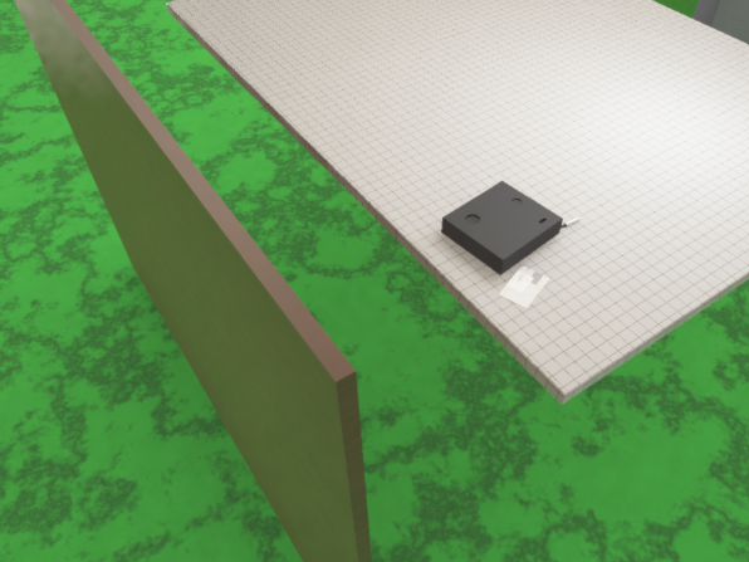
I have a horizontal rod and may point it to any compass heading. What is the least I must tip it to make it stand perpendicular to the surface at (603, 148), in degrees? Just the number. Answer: 90
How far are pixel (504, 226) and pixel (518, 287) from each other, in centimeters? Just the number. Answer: 12.1
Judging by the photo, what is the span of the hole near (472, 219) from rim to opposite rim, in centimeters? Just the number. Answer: 2.8
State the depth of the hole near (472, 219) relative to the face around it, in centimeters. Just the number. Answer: 0.5
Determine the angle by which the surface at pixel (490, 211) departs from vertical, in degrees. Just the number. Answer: 90
